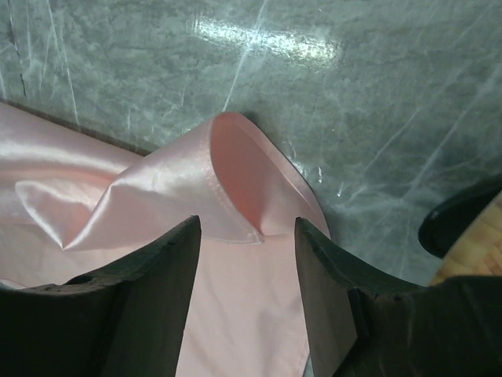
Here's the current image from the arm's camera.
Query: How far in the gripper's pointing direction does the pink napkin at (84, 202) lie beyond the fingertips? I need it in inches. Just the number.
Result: 3.4
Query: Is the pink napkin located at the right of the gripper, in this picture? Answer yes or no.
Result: no
